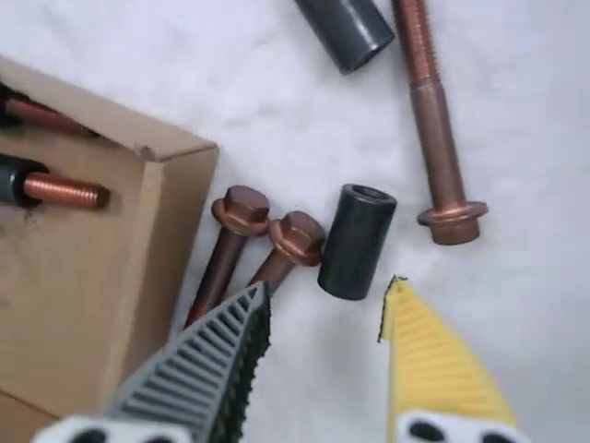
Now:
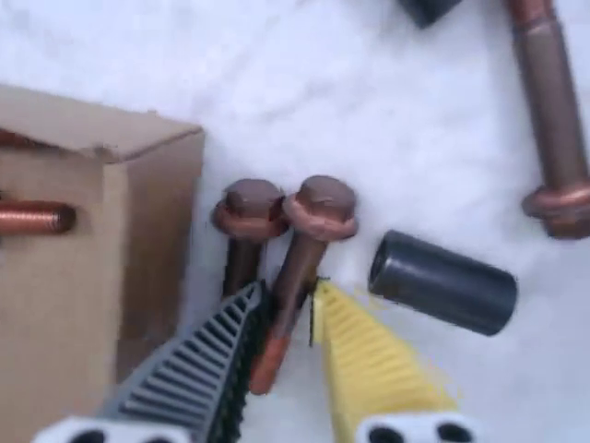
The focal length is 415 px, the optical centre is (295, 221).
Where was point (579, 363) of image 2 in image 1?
[521, 395]
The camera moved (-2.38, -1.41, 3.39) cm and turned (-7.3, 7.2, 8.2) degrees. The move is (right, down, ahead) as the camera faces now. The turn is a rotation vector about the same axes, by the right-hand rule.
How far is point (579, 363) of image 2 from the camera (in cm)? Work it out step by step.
Match in image 1: (521, 395)
Lens distortion: small
Corrected for the turn = (521, 395) rotated by (7.3, -7.2, -8.2) degrees = (467, 301)
Shift in x = 467 - 579 = -112 px
Pixels from centre = 467 - 295 = 172 px
Depth = (focal length × move right - pixels from centre × move ahead) / shift = (415 × (-2.38) - 172 × 3.39) / (-112) = (-987.7 - 583.08) / (-112) = -1570.78 / (-112) = 14.0 cm
